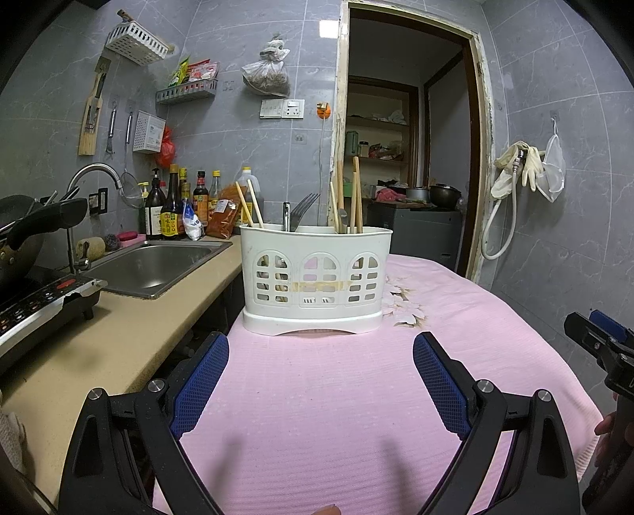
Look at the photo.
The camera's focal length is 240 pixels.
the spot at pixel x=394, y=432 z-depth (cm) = 15.0
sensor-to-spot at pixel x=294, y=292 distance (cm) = 27.5
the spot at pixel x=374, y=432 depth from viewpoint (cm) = 15.2
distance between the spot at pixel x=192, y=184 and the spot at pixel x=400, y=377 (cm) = 101.1
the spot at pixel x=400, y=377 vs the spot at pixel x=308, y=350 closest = spot at pixel x=400, y=377
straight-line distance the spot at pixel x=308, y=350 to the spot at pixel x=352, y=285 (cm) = 9.1
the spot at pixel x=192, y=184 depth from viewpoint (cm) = 87.9
